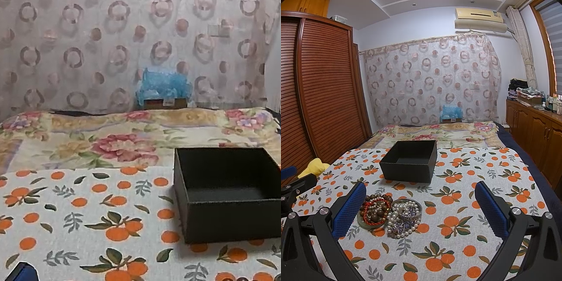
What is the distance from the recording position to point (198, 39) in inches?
84.25

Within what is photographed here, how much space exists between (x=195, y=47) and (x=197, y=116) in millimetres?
861

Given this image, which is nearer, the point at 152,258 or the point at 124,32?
the point at 152,258

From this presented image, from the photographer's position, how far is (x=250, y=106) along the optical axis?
2248 millimetres

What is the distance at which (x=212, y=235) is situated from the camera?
1.021ft

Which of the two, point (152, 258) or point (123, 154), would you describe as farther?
point (123, 154)

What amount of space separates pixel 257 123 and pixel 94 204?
1.273 metres

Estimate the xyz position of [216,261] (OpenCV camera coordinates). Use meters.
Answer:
(0.079, 0.125, 0.291)

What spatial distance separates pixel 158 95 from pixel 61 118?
2.717ft

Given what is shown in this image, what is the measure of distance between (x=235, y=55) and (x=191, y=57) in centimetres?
34.2

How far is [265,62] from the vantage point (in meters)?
2.231

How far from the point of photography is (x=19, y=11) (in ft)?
6.386

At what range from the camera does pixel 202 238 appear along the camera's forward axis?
1.025 feet

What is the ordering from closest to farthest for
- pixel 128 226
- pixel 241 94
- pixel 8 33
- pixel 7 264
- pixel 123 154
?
pixel 7 264, pixel 128 226, pixel 123 154, pixel 8 33, pixel 241 94

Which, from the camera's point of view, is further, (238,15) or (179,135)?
(238,15)

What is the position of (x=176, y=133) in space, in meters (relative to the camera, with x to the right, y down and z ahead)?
(0.164, -0.035, 1.389)

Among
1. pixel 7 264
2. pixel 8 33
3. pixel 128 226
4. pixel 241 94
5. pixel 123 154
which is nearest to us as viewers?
pixel 7 264

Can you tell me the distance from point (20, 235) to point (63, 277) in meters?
0.093

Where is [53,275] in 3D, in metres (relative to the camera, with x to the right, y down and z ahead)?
(-0.090, 0.133, 0.278)

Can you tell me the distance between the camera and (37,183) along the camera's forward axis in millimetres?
441

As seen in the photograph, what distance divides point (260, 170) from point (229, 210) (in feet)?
0.449

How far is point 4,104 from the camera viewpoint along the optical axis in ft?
7.180

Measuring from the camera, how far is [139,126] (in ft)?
4.747
